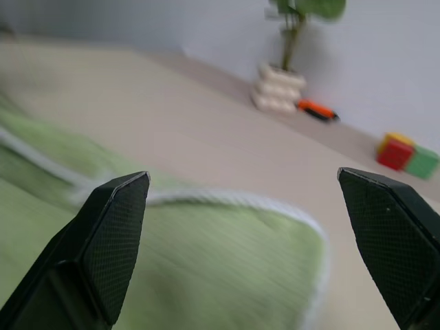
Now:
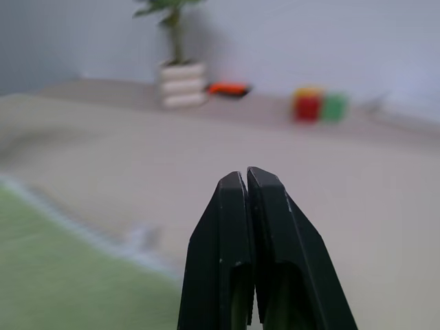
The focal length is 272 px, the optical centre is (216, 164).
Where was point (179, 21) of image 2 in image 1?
[298, 33]
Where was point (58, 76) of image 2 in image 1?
[164, 46]
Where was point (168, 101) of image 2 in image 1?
[262, 101]
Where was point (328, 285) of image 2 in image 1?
on the gripper
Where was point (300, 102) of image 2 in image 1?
[389, 146]
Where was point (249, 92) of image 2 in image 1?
[336, 120]
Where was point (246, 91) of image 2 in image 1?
[334, 117]
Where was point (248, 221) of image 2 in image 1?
on the gripper
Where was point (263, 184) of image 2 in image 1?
on the gripper
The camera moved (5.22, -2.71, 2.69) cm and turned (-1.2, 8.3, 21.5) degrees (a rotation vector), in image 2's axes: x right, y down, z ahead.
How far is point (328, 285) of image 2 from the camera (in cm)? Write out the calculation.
Match in image 1: it moves with the camera, so can't triangulate
Estimated depth: about 5.7 cm
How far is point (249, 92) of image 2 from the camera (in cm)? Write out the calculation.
Match in image 1: (336, 120)
Lens distortion: small
With the camera's turn undone = (336, 120) rotated by (1.2, -8.3, -21.5) degrees = (269, 84)
Shift in x = 269 - 249 = 20 px
Pixels from centre = 269 - 216 = 53 px
Depth = (focal length * move right - pixels from centre * move ahead) / shift = (272 * 5.22 - 53 * 2.69) / 20 = (1419.84 - 142.57) / 20 = 1277.27 / 20 = 63.9 cm
